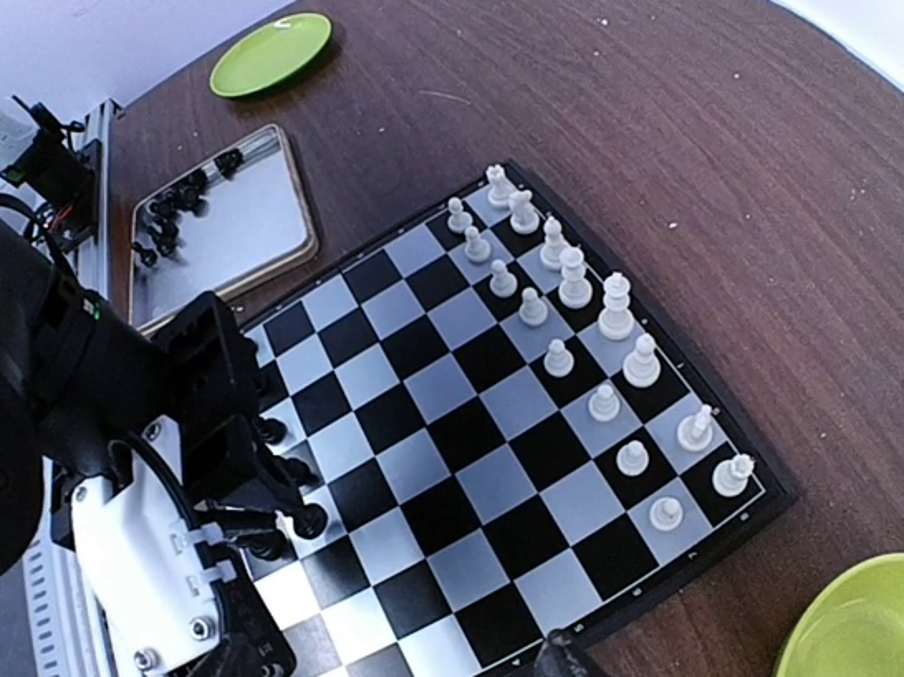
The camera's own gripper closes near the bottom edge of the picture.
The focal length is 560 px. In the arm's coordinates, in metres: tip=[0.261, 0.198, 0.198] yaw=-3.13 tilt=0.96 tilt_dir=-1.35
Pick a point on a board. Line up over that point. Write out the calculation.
Board: pixel (489, 528)
Where the gripper would land: (504, 649)
Error right in the image ≈ -0.003 m
Error up in the image ≈ 0.060 m
Image right, in the arm's axes = (cos(yaw), sin(yaw)) = (cos(-3.13), sin(-3.13)) = (-1.000, -0.012)
Image up, in the arm's axes = (-sin(yaw), cos(yaw)) = (0.012, -1.000)
Move = error right * image right + error up * image up = -0.003 * (-1.000, -0.012) + 0.060 * (0.012, -1.000) = (0.004, -0.060) m
Target = tip + move = (0.261, 0.198) + (0.004, -0.060) = (0.265, 0.138) m
Length of the move = sqrt(0.004^2 + (-0.060)^2) = 0.060 m
Lined up to begin with (within 0.02 m)? 0.060 >= 0.02, so no
